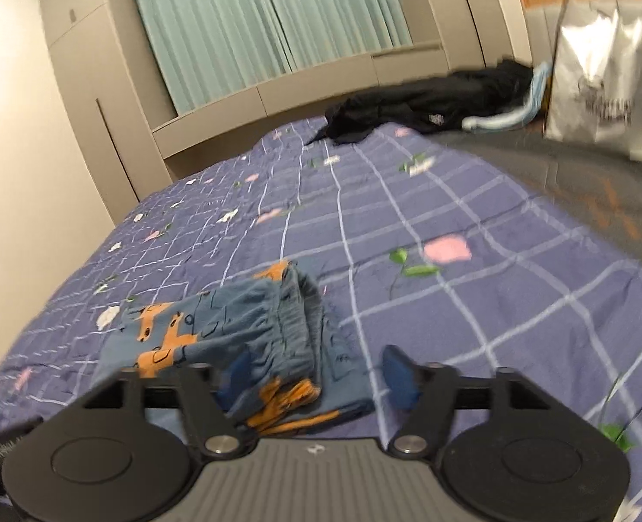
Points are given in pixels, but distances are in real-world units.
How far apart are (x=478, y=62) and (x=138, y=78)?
2176mm

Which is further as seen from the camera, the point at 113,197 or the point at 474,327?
the point at 113,197

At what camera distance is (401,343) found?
0.19m

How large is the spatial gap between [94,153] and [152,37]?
97.5 centimetres

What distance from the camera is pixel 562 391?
0.389 feet

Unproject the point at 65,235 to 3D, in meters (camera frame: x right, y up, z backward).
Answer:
(-1.473, 0.167, -1.416)

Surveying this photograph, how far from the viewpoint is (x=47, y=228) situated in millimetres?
1279

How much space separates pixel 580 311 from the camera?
0.15 metres

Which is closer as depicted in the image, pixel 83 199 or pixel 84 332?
pixel 84 332

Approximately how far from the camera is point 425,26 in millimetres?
1617

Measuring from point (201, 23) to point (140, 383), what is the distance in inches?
100.20

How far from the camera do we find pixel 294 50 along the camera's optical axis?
189.8 cm

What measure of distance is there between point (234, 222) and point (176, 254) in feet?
0.39

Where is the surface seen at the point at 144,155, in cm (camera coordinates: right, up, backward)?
(-109.7, 67.0, -171.8)

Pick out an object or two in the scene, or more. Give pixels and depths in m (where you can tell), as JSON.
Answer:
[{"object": "silver bag", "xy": [593, 68]}, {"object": "light blue cloth", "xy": [507, 116], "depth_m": 0.738}, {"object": "pants", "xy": [249, 320], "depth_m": 0.203}, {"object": "black garment", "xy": [421, 98], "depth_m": 0.841}]

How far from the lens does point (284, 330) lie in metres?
0.19

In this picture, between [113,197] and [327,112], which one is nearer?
[327,112]

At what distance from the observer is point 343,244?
331 mm
